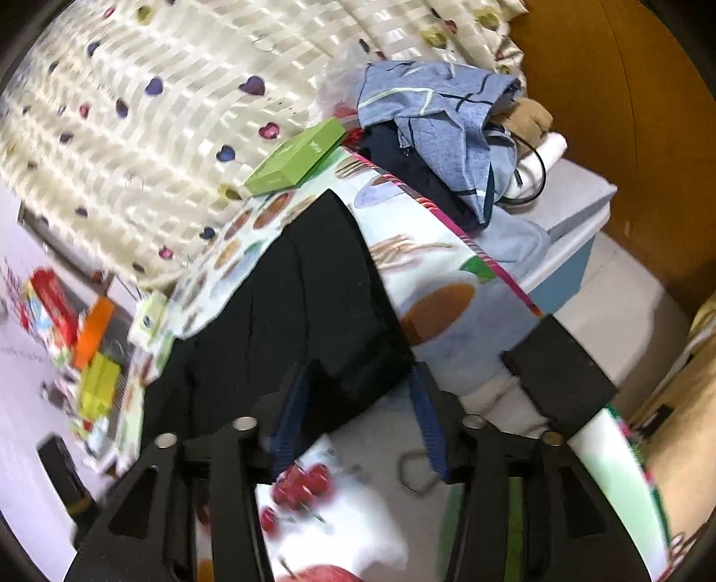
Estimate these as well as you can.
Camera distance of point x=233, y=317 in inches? Somewhere near 10.1 in.
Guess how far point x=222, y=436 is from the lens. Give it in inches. Estimated at 2.6 in.
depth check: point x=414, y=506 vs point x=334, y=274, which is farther Point x=334, y=274.
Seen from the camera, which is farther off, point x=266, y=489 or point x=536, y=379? Point x=266, y=489 lies farther out.
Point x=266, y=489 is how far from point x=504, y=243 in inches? Approximately 17.3 in.
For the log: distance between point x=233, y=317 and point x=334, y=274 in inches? roughly 5.2 in
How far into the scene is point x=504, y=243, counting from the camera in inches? Close to 15.3 in.
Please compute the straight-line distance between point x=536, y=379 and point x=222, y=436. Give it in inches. roughly 4.6 in
